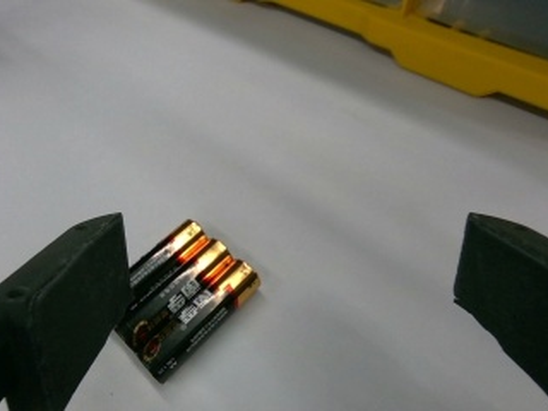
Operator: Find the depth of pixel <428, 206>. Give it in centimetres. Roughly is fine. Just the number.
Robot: 17
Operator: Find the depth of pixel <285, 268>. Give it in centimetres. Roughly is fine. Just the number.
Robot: 15
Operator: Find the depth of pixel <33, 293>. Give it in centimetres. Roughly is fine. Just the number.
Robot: 6
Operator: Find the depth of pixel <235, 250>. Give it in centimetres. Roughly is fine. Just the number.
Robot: 16
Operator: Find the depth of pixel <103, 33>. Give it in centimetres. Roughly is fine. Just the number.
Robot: 27
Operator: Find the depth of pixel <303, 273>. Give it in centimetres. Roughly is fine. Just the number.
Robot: 15
